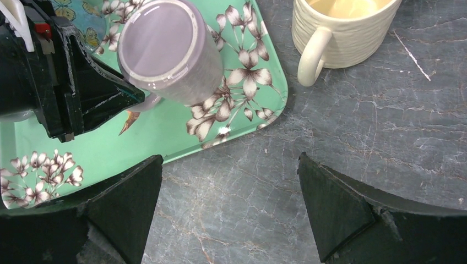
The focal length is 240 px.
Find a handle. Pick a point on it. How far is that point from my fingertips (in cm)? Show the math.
Where the fingertips would meet: pixel (229, 159), depth ≈ 15.0 cm
Handle: pixel (310, 64), depth ≈ 21.5 cm
Forward = object depth - fingertip depth = 21.5 - 15.0 = 6.5 cm
Right of the fingertips ≈ 7.2 cm
Down from the fingertips ≈ -7.9 cm
Distance = sqrt(forward^2 + right^2 + down^2) = sqrt(6.5^2 + 7.2^2 + (-7.9)^2) = 12.5 cm
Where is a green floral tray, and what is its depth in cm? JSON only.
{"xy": [49, 167], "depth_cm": 36.0}
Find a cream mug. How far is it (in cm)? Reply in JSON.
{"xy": [339, 27], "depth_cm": 20.3}
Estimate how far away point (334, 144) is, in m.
0.261
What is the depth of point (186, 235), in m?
0.289
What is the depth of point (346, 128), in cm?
26.1
